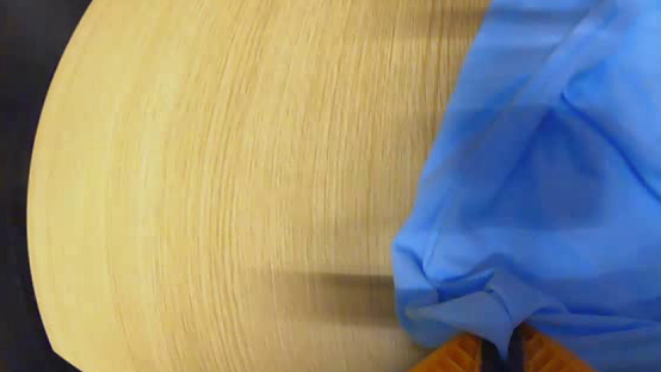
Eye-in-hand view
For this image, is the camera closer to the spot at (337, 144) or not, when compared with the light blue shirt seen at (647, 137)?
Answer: nope
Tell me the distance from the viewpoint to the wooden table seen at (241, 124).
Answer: 24.0 centimeters
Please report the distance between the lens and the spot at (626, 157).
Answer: 14.4 centimeters
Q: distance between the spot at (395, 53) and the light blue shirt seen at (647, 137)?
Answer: 15.4 centimeters
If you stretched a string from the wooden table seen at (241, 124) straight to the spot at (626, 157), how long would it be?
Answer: 22.5 centimeters
